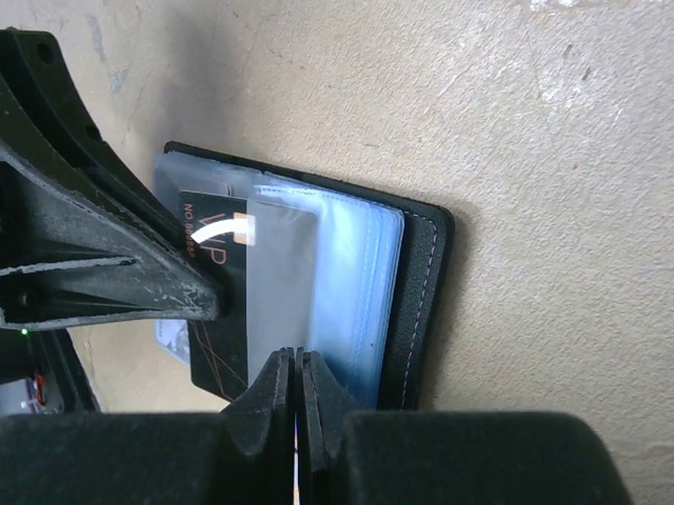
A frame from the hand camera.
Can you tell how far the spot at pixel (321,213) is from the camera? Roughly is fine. Its depth is about 14 cm.
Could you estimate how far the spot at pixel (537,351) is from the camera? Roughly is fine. Estimated at 11 cm.
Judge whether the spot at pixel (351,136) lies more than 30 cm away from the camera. No.
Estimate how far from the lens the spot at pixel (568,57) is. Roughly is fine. Its depth is about 10 cm.
